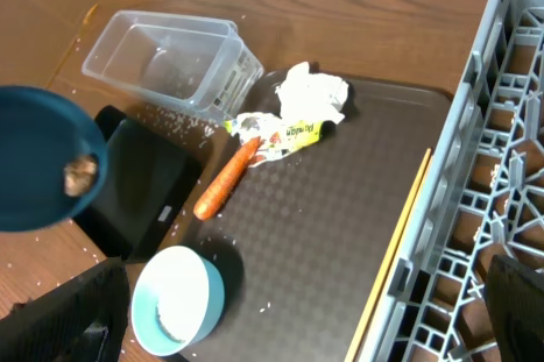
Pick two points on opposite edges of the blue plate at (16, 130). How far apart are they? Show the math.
Physical span ≈ 18.4 cm
Edges: (23, 87), (23, 229)
Span in pixels = 229 - 87 = 142 px
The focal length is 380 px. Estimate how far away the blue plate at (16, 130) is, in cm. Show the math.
Distance = focal length × physical span / span in pixels = 380 × 18.4 / 142 = 49.2 cm
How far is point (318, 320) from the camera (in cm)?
39.8
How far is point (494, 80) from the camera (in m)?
0.39
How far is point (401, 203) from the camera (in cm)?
40.6
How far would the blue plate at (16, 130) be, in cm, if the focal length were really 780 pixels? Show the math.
Distance = focal length × physical span / span in pixels = 780 × 18.4 / 142 = 101.1 cm
